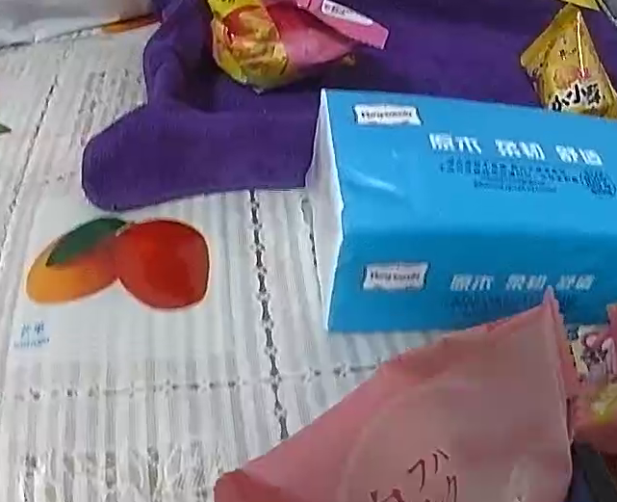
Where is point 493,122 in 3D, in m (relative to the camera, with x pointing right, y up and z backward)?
(0.077, 0.056, -0.240)

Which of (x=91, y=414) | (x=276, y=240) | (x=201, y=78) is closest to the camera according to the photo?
(x=91, y=414)

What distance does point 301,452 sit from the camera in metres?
0.08

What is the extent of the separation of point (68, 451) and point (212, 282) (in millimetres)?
91

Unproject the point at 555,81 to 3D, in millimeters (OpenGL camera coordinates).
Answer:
(150, 110, -339)

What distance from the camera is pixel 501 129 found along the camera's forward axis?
23.7 cm

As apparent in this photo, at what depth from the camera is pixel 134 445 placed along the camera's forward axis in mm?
195

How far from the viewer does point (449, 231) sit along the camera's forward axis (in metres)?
0.20

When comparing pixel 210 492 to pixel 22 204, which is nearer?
pixel 210 492

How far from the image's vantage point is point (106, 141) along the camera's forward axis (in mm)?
260

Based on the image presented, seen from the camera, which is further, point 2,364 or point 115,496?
point 2,364

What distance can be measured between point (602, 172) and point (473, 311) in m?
0.08

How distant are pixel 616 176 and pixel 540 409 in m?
0.17

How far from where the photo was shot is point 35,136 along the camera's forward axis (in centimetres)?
30.7

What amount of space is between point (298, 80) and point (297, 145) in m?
0.07

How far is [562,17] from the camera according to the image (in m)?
0.34

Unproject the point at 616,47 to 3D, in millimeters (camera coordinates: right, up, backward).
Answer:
(231, 166, -399)

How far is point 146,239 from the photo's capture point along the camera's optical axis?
0.851 feet

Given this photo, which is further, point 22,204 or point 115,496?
point 22,204

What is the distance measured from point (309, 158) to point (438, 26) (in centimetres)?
21.7

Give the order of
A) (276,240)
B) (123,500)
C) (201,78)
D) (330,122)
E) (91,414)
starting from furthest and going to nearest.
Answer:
(201,78)
(276,240)
(330,122)
(91,414)
(123,500)

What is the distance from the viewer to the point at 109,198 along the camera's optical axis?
0.865ft

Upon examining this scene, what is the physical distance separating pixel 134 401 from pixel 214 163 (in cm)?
11.6
